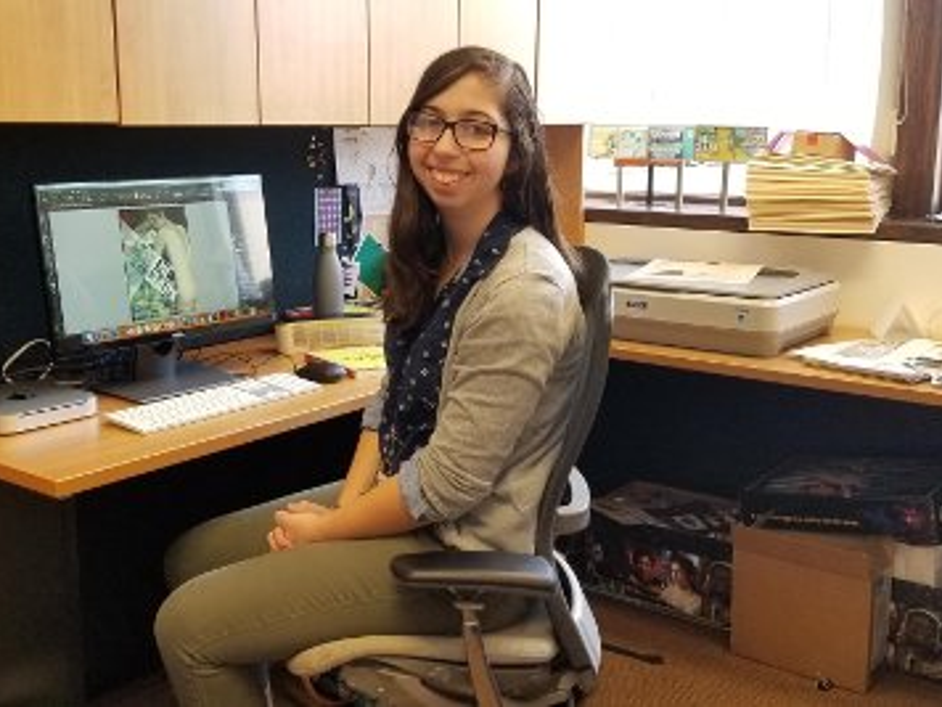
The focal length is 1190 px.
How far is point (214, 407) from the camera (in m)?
2.041
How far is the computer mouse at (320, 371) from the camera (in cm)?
226.2
